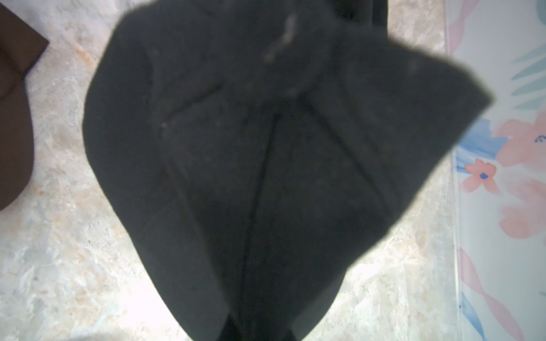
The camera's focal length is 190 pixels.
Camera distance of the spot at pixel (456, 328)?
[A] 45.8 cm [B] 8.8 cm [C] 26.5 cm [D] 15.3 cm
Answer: C
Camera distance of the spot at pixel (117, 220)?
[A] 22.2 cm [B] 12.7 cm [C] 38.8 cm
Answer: A
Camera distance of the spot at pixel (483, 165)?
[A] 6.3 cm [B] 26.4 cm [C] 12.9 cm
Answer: B
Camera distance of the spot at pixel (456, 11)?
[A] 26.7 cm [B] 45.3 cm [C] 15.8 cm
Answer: A
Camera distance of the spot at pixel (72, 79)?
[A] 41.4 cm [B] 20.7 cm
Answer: B
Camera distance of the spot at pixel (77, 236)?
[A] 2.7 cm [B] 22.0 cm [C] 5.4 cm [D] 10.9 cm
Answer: B
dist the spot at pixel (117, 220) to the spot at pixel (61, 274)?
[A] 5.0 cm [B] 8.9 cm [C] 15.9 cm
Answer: B
